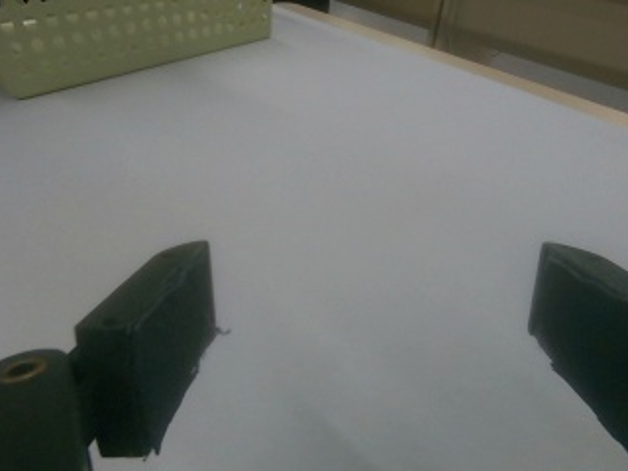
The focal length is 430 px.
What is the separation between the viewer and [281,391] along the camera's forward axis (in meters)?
0.161

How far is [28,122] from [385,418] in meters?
0.322

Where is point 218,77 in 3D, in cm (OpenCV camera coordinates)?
(-8.7, -14.5, 39.6)

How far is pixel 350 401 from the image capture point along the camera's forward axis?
0.159 m

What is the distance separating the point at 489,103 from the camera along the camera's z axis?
37.8 centimetres

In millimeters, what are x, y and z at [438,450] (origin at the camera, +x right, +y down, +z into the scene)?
(43, 75, 146)

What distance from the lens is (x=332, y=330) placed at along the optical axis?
183mm

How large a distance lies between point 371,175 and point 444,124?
105 mm

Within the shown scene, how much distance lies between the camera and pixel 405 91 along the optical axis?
391 millimetres

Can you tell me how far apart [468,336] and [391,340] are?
34 millimetres

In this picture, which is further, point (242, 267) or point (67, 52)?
point (67, 52)

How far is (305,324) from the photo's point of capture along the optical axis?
0.185m

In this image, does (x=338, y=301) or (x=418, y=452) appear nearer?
(x=418, y=452)

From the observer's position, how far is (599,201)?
0.879 feet

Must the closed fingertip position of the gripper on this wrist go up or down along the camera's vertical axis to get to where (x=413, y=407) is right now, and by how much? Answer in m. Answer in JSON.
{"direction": "down", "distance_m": 0.058}

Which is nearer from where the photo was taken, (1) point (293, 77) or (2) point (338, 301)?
(2) point (338, 301)

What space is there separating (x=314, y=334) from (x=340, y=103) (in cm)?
24.2

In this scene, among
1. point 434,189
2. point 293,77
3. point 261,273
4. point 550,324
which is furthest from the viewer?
point 293,77

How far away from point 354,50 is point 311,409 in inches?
16.40

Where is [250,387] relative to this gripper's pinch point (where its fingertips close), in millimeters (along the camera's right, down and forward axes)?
(-38, 51, 51)

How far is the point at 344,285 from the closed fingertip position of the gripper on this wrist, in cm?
9.3

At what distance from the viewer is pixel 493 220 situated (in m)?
0.244

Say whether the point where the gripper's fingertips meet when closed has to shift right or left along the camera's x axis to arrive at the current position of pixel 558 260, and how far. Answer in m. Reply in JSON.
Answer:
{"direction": "right", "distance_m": 0.037}

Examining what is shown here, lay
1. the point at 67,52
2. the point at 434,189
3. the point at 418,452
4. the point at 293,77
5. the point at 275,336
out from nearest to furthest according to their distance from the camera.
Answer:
the point at 418,452
the point at 275,336
the point at 434,189
the point at 67,52
the point at 293,77

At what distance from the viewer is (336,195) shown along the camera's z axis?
259 millimetres

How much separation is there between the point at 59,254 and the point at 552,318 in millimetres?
219

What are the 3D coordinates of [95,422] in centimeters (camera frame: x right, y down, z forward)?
(-3.4, 2.9, 6.7)
